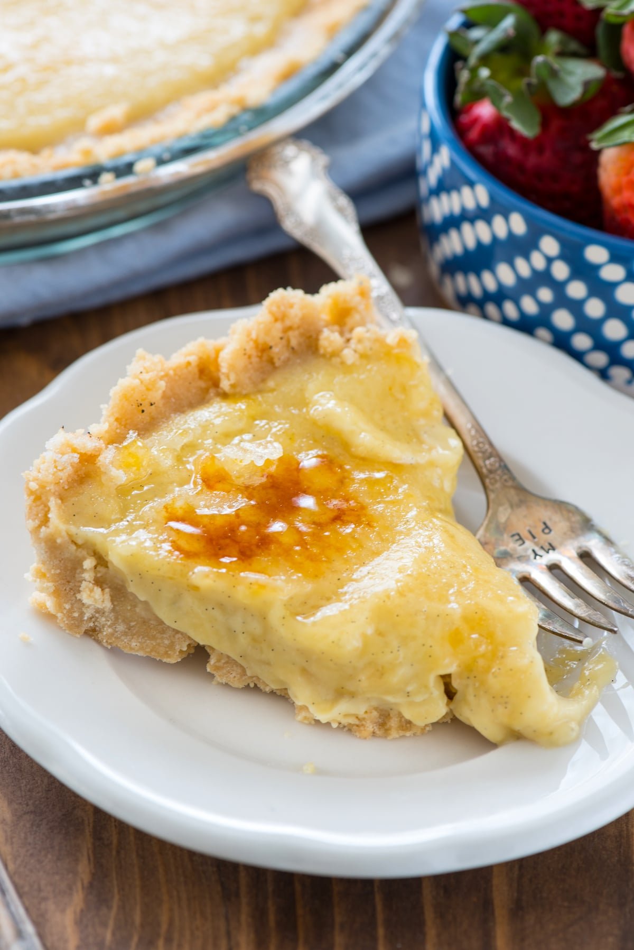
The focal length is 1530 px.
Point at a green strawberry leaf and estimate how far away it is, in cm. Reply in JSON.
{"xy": [568, 77], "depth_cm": 35.2}
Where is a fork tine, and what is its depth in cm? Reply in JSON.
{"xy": [568, 599], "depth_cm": 30.9}
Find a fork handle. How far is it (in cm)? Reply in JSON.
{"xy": [353, 258], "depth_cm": 37.9}
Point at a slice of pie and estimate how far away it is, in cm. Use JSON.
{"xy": [297, 532], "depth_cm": 29.6}
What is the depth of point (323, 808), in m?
0.273
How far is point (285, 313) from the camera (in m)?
0.328
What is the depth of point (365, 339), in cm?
32.7
